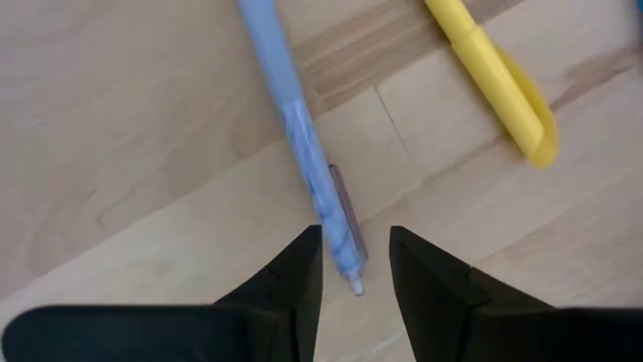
[INFO] point [555, 265] distance from viewpoint: 15.4 centimeters
[INFO] camera range to the yellow marker at [493, 81]: 12.4 centimeters
[INFO] distance camera to point [34, 241]: 12.4 centimeters
[INFO] straight-line distance the yellow marker at [493, 81] to point [59, 223]: 17.6 centimeters
[INFO] point [59, 223] distance from lens: 12.3 centimeters
[INFO] point [492, 113] distance from viewpoint: 13.4 centimeters
[INFO] range to point [223, 26]: 11.6 centimeters
[INFO] point [34, 241]–point [555, 265] distance: 22.6 centimeters
